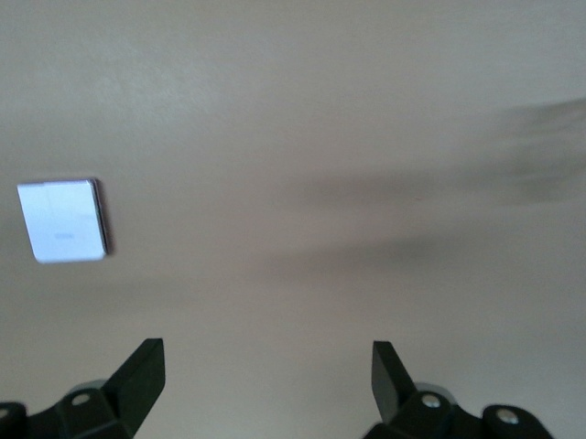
Approach-axis distance from fingertips to the phone @ column 62, row 220, please. Report lengths in cm. Return JSON. Answer: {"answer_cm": 22.1}
Please report the up or down distance, in the wrist camera image, between the gripper's pointing line and the phone @ column 62, row 220. Report lengths in cm. Return JSON. Count down as positive. Answer: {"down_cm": -3.5}
Should you shift left or right to be lined up with the phone @ column 62, row 220? Return JSON. Answer: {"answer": "left"}
